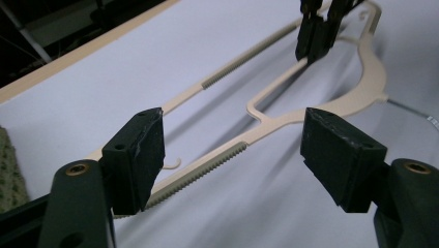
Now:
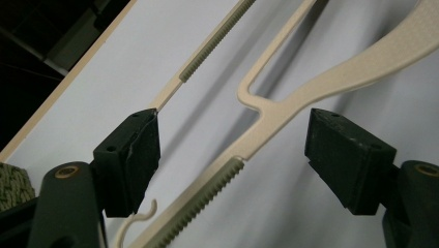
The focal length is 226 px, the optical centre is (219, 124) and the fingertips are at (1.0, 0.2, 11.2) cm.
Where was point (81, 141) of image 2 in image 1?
[77, 117]
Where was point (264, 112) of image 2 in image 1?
[263, 121]
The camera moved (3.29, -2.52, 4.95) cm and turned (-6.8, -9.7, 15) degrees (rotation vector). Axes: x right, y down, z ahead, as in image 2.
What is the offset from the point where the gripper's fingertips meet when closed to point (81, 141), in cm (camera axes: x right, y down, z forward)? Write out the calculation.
Match in image 1: (77, 117)
Lens distortion: small
With the camera's turn undone = (77, 117) rotated by (6.8, 9.7, -15) degrees = (125, 121)
Disparity in x = 125 - 81 = 44 px
Pixels from centre = 125 - 219 = -94 px
Depth = (focal length × move right - pixels from centre × move ahead) / disparity = (226 × 3.29 - (-94) × 4.95) / 44 = (743.54 - (-465.3)) / 44 = 1208.84 / 44 = 27.5 cm
Right of the camera ≈ -17.0 cm
Down from the camera ≈ 2.1 cm
From the fingertips = (right, down, depth) - fingertips = (-17.0, 2.1, 27.5) - (1.0, 0.2, 11.2) = (-18.0, 1.9, 16.3) cm
Between the fingers? no
